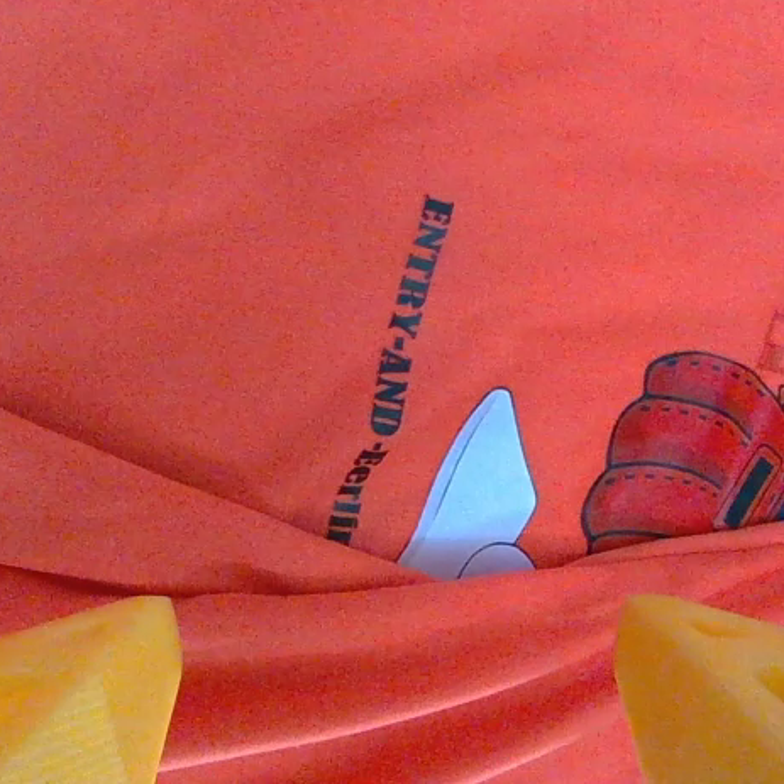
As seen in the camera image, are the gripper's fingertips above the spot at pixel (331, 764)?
Yes

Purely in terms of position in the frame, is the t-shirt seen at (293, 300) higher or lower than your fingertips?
Higher

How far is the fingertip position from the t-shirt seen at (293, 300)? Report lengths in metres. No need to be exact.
Roughly 0.06 metres

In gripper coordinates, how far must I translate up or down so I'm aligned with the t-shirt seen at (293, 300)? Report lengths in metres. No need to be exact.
Up: 0.03 metres

